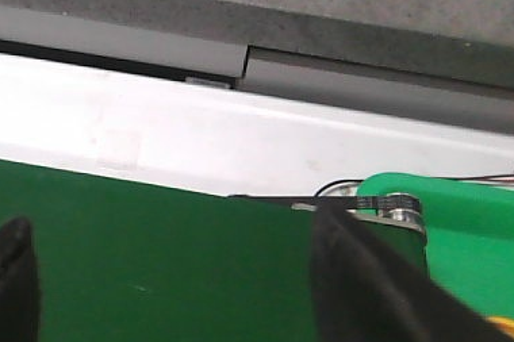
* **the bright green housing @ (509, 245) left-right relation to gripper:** right
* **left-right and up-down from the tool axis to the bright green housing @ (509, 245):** right 9 inches; down 8 inches
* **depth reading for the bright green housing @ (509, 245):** 19 inches
